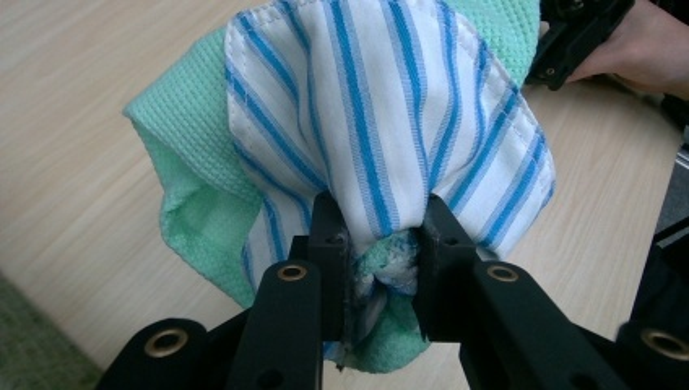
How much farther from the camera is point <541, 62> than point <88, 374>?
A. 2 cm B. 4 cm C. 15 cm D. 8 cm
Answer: D
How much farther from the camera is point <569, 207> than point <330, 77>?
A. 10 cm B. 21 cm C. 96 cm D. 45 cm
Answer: B
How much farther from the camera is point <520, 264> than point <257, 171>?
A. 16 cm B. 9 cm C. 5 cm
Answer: A
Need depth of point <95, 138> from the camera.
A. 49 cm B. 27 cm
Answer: B
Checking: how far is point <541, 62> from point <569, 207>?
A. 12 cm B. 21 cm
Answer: A
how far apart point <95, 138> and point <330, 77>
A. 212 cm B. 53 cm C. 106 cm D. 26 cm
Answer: D
